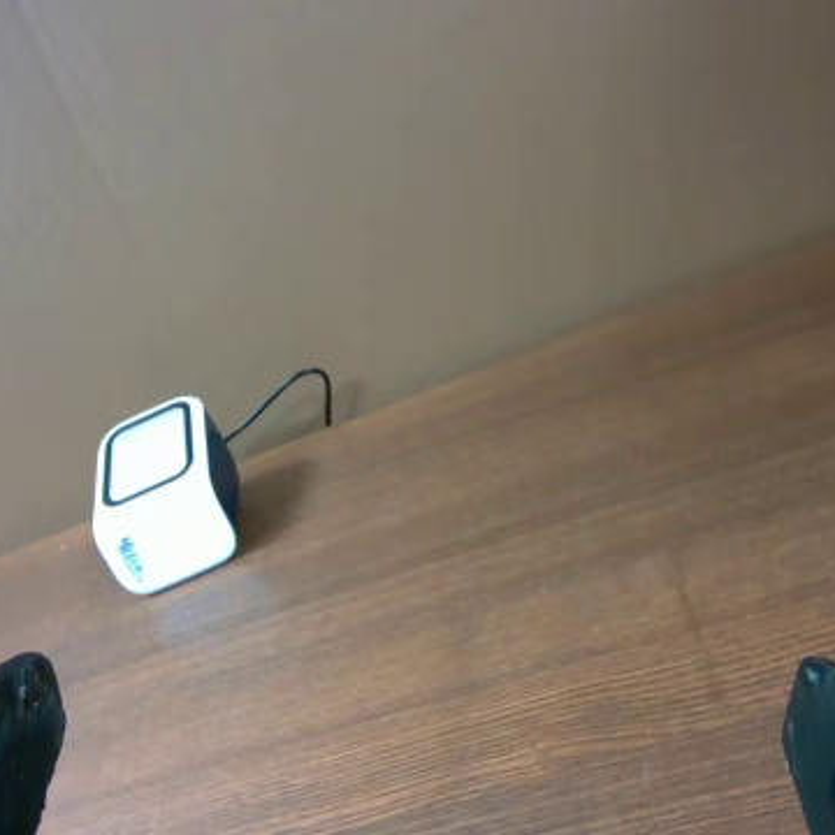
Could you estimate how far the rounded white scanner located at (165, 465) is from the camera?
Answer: Roughly 527 mm.
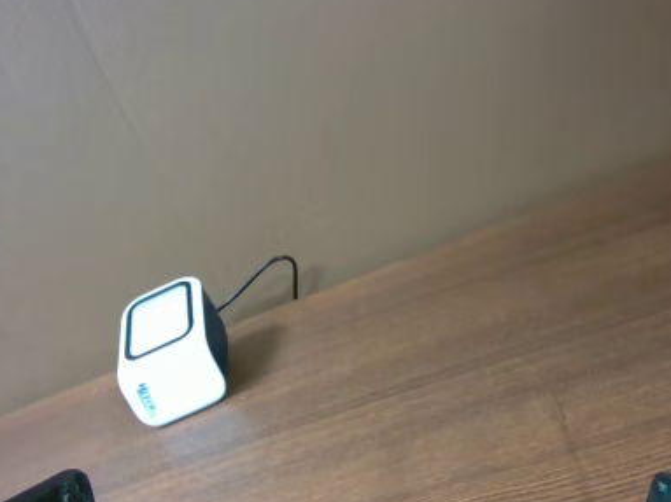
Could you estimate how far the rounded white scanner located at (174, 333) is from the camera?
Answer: Roughly 520 mm.
